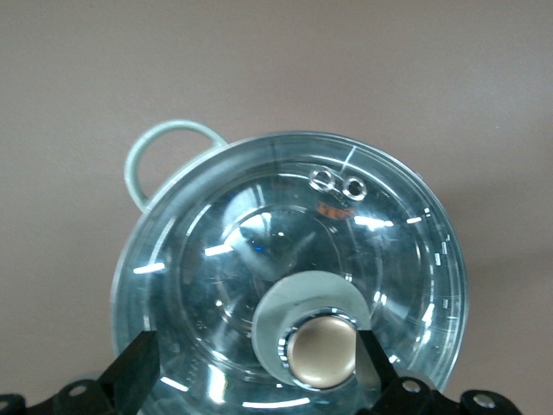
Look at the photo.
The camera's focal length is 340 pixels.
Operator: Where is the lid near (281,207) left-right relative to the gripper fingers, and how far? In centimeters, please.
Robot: Should be 1.2 cm right.
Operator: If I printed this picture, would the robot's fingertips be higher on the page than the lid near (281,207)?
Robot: No.
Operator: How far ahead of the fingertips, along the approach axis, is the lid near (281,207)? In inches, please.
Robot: 2.3 in along the approach axis.
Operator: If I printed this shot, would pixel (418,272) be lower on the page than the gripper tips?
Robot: No.
